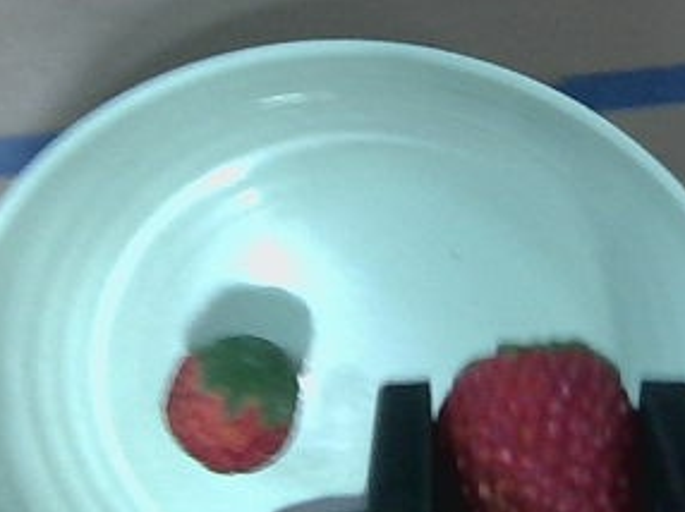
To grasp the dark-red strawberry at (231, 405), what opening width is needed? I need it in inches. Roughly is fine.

1 in.

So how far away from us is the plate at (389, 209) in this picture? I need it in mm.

270 mm.

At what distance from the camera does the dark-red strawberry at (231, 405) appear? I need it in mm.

257 mm.

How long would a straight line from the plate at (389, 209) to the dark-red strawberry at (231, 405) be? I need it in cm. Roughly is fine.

6 cm.

